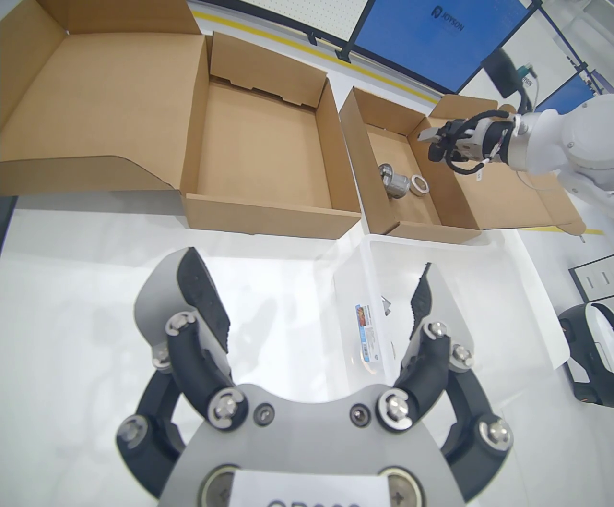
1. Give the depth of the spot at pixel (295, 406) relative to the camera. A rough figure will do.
0.06 metres.
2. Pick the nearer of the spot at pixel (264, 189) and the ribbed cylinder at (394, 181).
The spot at pixel (264, 189).
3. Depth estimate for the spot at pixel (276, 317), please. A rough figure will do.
0.28 metres.
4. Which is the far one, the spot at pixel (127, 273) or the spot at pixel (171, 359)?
The spot at pixel (127, 273).
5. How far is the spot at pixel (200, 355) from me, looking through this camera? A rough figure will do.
0.07 metres.
